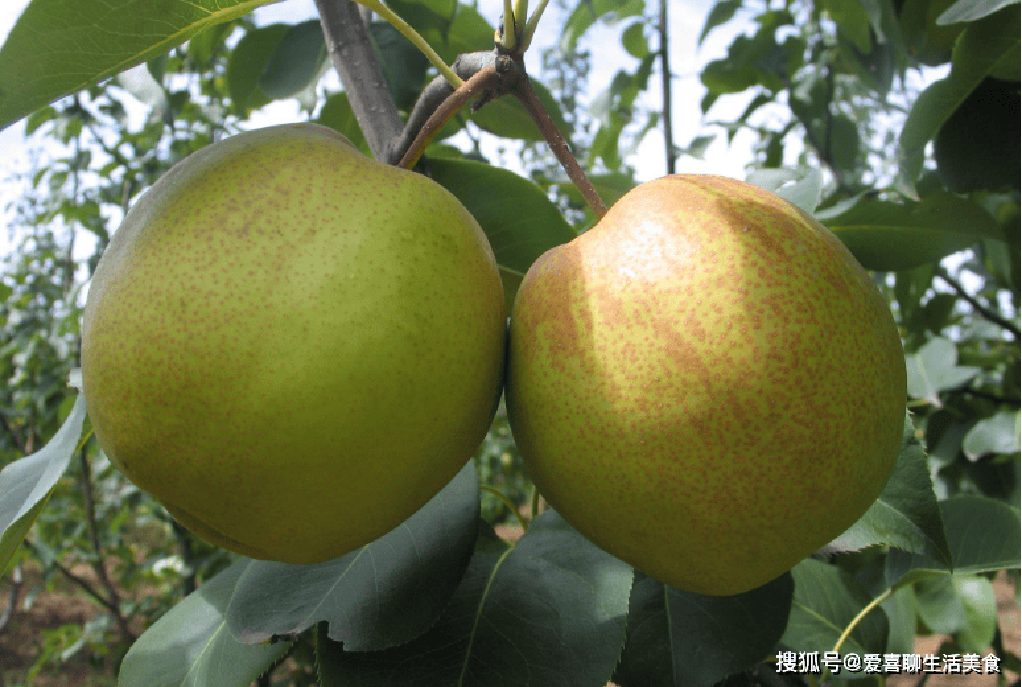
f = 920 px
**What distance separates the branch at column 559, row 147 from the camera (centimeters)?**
about 20.4 cm

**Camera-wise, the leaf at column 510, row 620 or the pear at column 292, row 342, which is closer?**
the pear

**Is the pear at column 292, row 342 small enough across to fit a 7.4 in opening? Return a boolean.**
true

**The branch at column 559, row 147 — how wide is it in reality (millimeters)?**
about 4 mm

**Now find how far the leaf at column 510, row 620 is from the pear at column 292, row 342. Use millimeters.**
about 97 mm

